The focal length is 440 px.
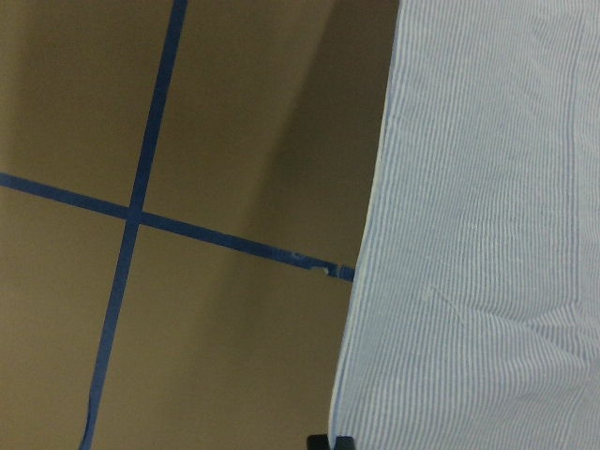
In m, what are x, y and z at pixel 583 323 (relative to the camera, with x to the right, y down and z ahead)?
(0.184, 0.063, 0.282)

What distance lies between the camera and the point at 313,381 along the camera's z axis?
340 millimetres

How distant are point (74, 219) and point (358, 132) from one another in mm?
219

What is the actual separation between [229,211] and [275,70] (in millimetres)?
105

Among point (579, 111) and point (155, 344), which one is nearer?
point (579, 111)

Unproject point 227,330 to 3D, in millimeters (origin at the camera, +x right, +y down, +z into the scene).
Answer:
(-56, 79, 335)

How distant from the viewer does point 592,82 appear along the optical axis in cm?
29.0

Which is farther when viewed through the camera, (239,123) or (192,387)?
(192,387)

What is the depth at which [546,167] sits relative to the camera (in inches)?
11.31

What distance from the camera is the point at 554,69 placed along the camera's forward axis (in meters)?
0.290

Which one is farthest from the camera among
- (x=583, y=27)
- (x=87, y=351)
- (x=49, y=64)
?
(x=87, y=351)

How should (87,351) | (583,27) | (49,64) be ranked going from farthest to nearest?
1. (87,351)
2. (49,64)
3. (583,27)

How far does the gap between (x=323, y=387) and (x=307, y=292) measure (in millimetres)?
78

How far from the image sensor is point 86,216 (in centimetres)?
32.5

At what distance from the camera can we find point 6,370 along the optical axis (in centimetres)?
34.6

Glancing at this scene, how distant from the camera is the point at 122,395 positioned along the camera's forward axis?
0.346 meters

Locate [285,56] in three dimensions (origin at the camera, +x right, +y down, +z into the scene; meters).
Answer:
(-0.010, -0.119, 0.304)

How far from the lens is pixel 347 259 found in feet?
1.065

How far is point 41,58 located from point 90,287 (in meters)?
0.169

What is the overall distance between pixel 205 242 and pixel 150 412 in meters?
0.148

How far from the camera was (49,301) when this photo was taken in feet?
1.102

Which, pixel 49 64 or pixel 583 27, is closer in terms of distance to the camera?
pixel 583 27

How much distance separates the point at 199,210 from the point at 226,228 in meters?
0.024
